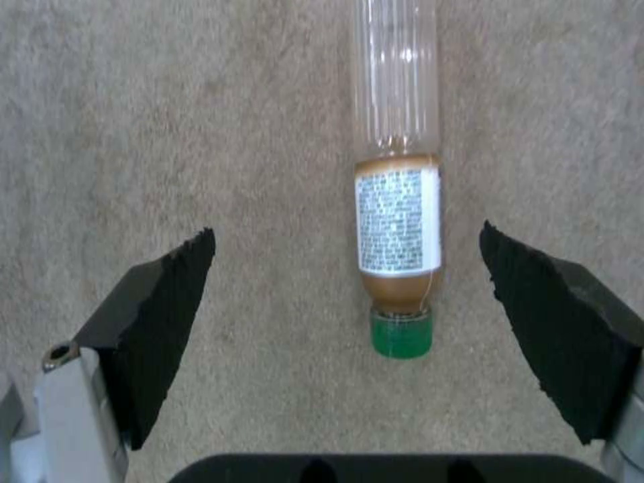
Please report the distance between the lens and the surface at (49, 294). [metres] 0.328 metres from the camera.
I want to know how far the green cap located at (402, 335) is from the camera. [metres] Its depth is about 0.203 metres.
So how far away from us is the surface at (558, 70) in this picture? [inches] I'd say 8.0 inches.
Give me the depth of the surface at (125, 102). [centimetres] Its depth is about 28.6 centimetres.
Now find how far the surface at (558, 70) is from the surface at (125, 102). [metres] Roughly 0.332 metres in a straight line.
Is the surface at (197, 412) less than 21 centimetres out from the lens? No.
